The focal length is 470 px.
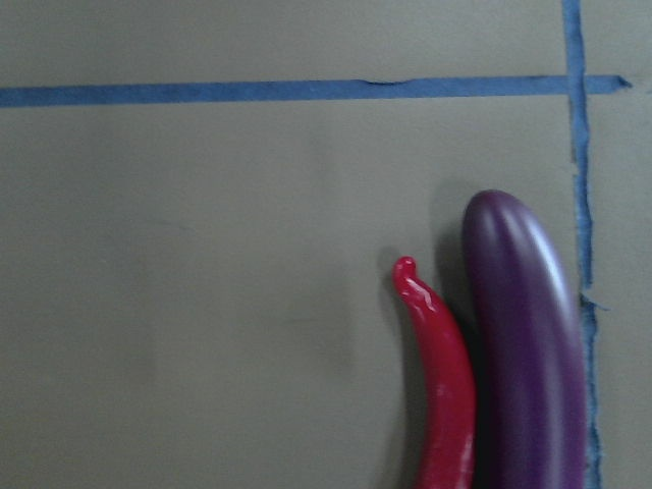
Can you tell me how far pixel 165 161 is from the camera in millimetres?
232

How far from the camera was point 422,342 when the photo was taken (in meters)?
0.22

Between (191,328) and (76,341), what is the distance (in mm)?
54

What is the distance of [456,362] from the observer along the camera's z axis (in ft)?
0.70

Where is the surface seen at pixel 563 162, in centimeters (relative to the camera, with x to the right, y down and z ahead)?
(12.0, -4.3, 24.0)

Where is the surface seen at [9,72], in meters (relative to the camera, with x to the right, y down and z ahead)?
(-0.155, -0.086, 0.231)

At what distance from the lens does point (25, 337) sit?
22.4 cm

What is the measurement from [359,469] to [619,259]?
0.17 metres

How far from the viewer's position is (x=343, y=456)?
0.23m

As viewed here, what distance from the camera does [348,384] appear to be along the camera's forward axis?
0.23 metres

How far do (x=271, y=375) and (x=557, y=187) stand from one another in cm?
17.0

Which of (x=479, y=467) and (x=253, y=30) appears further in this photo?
(x=253, y=30)

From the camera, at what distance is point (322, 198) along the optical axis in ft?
0.77

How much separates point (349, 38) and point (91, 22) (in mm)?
129

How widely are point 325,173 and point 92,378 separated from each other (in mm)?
148

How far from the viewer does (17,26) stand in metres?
0.23

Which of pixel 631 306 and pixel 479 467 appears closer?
pixel 479 467

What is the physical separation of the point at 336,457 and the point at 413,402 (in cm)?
4.5

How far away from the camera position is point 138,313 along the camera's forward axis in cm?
22.7

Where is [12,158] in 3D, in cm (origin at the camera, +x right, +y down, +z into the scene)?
(-15.2, -4.3, 22.8)
